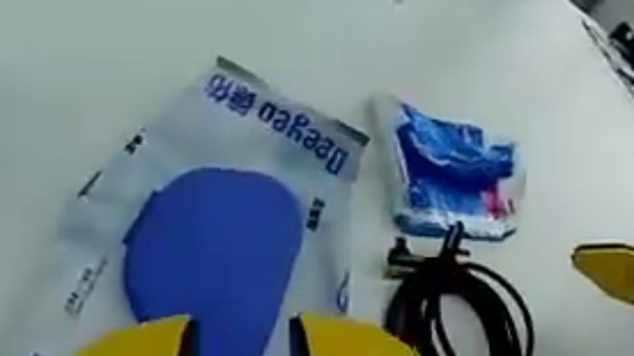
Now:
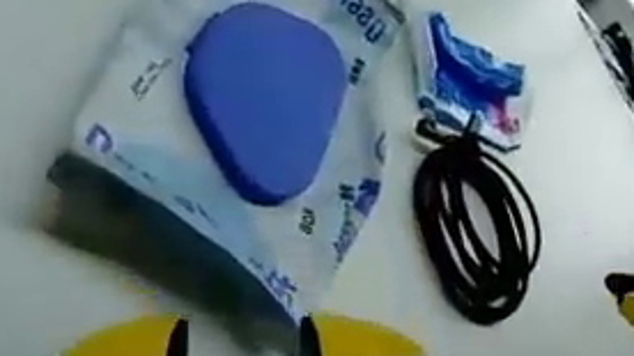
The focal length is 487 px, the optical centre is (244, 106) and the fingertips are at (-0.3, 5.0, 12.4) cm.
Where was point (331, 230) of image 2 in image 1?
out of view
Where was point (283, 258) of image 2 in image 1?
out of view
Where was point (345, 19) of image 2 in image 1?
[301, 156]
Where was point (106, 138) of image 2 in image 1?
out of view
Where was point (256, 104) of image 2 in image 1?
[198, 288]
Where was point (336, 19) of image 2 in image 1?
[291, 159]
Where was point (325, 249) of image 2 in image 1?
out of view
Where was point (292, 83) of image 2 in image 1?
[241, 249]
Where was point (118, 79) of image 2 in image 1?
[50, 304]
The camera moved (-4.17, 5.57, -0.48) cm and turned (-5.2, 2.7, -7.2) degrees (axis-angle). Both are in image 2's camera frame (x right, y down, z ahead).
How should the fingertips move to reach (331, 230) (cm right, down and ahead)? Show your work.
In image 1: out of view, so can't triangulate
Depth ≈ 19.2 cm
Right of the camera ≈ 3.6 cm
Down from the camera ≈ 5.1 cm
Offset = (right, down, depth) - fingertips = (3.6, 5.1, 19.2) - (-0.3, 5.0, 12.4) = (3.9, 0.1, 6.8) cm
Would the fingertips close on that exact spot? no
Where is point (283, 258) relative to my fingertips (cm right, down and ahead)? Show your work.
In image 1: out of view, so can't triangulate
Depth ≈ 17.2 cm
Right of the camera ≈ 1.4 cm
Down from the camera ≈ 5.6 cm
Offset = (right, down, depth) - fingertips = (1.4, 5.6, 17.2) - (-0.3, 5.0, 12.4) = (1.7, 0.6, 4.8) cm
Would the fingertips close on that exact spot? no
